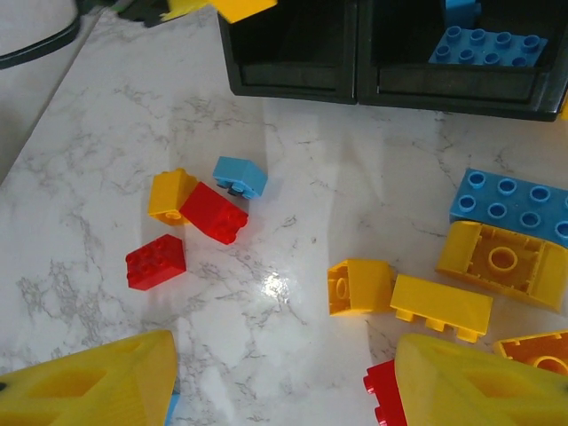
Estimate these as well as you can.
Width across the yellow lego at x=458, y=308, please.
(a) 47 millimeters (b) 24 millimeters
(b)
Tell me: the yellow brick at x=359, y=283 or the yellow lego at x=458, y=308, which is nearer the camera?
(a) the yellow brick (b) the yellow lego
(b)
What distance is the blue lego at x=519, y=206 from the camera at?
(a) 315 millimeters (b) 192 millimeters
(b)
